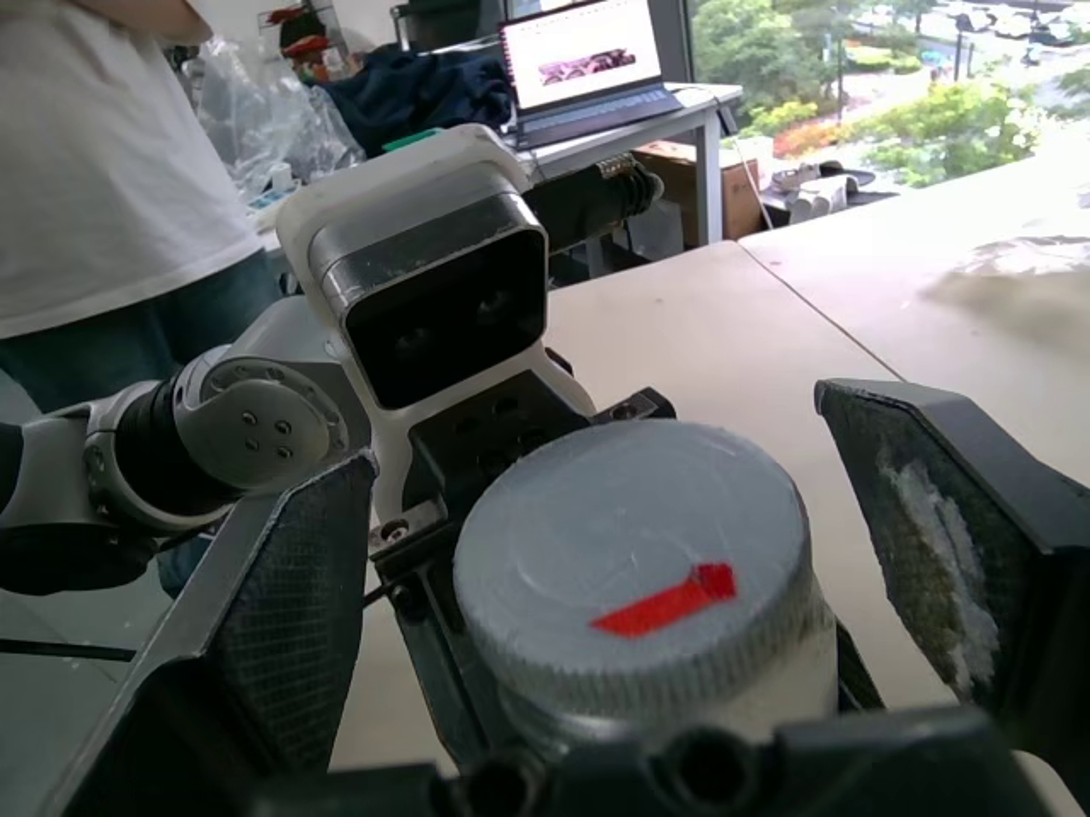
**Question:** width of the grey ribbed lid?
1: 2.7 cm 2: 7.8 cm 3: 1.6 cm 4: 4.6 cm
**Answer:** 4

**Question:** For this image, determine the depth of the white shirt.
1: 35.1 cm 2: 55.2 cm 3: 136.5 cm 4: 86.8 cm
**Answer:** 4

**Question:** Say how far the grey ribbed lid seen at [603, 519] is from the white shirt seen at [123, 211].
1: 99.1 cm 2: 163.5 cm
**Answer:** 1

